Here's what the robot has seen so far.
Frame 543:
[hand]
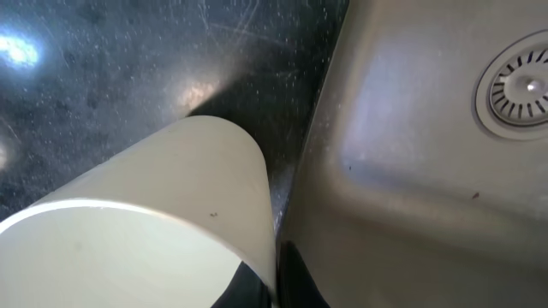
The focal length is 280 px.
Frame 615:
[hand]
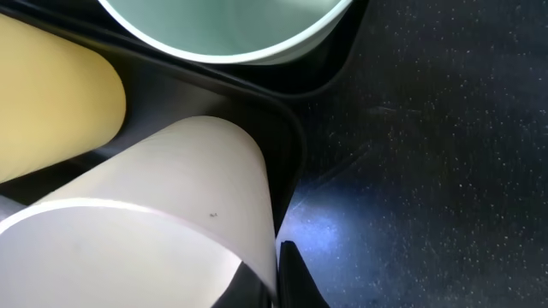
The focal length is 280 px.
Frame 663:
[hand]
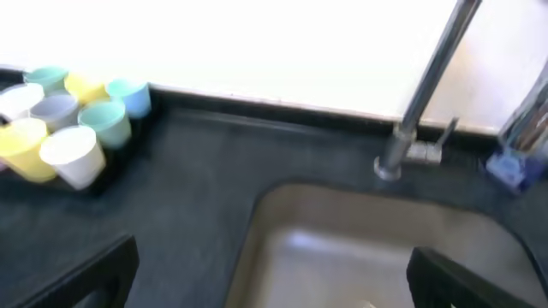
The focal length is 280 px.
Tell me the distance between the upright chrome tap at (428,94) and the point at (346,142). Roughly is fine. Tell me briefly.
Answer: Around 185 millimetres, point to point.
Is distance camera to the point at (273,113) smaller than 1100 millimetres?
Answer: yes
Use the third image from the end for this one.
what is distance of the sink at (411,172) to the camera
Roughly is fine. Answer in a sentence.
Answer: The camera is 329 millimetres from the sink at (411,172).
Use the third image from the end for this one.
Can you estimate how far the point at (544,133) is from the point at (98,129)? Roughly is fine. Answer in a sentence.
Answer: I get 401 millimetres.
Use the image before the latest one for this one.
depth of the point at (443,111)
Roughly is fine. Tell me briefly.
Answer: Around 136 millimetres.
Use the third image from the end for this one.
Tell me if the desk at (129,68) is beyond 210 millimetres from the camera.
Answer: no
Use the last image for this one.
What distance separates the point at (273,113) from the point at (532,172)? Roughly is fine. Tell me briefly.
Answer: Estimated: 463 millimetres.
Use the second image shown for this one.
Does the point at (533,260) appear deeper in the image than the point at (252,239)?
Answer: yes
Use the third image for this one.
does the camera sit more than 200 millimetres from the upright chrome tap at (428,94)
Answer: yes
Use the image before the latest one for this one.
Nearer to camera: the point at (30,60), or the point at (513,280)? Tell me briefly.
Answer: The point at (30,60), it seems.
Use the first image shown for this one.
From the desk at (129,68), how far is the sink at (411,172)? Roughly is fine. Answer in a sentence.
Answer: I'd say 308 millimetres.
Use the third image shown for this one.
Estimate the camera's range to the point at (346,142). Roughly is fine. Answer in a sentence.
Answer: I'd say 561 millimetres.
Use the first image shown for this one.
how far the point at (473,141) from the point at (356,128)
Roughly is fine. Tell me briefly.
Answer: About 126 millimetres apart.
